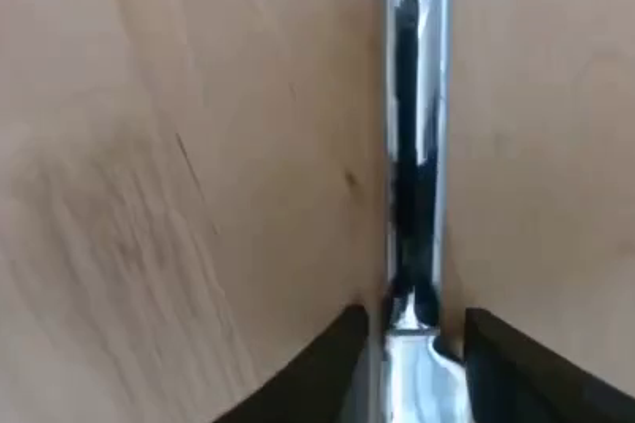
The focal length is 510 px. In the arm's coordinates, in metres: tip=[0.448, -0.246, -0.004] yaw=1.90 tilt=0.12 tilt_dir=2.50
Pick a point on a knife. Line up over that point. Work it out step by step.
Knife: pixel (412, 146)
Where the gripper would land: (416, 330)
Offset right in the image ≈ -0.004 m
Offset up in the image ≈ 0.039 m
Image right, in the arm's axes = (cos(yaw), sin(yaw)) = (cos(1.90), sin(1.90)) = (-0.323, 0.946)
Image up, in the arm's axes = (-sin(yaw), cos(yaw)) = (-0.946, -0.323)
Move = offset right × image right + offset up × image up = -0.004 × (-0.323, 0.946) + 0.039 × (-0.946, -0.323) = (-0.036, -0.016) m
New position = tip + move = (0.448, -0.246) + (-0.036, -0.016) = (0.412, -0.262) m
Distance to move = √((-0.036)² + (-0.016)²) = 0.039 m
Already lined up (within 0.02 m)? 0.039 ≥ 0.02, so no
